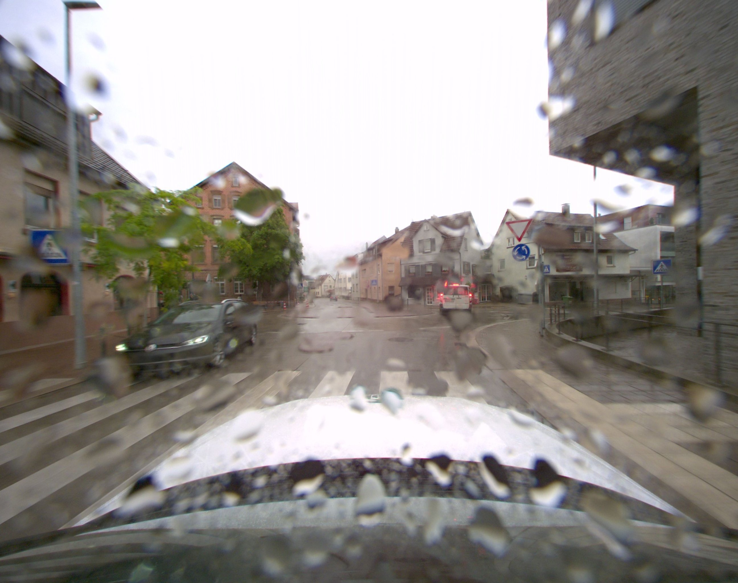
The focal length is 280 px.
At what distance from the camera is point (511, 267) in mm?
30691

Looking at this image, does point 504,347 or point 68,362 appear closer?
point 504,347

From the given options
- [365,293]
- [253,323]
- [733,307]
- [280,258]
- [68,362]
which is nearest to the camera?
[733,307]

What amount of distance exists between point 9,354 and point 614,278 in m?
41.2

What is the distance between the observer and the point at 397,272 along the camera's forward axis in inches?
1534

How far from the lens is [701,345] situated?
17.9 ft

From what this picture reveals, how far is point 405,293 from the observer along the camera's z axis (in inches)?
1243

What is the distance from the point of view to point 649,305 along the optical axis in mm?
13549

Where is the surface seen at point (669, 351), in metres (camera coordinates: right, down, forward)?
(9.59, 1.97, 8.98)

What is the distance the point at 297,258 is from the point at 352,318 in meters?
18.1

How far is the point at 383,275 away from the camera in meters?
38.5

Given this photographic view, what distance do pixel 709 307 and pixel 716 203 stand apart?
198cm

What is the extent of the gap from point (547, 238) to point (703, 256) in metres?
25.2

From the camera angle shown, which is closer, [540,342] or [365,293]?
[540,342]

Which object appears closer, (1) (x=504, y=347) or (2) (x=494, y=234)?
(1) (x=504, y=347)

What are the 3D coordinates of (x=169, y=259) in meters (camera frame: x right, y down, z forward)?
(-6.23, -0.92, 8.42)

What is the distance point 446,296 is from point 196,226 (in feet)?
40.9

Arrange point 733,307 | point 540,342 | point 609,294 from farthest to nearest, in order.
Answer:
point 609,294, point 540,342, point 733,307

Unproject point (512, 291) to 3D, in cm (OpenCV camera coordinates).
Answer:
(1481, 12, 2959)

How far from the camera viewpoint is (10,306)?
326 inches

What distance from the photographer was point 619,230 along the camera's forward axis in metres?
35.2

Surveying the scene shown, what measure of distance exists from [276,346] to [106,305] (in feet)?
31.0

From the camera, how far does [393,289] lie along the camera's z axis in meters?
38.9
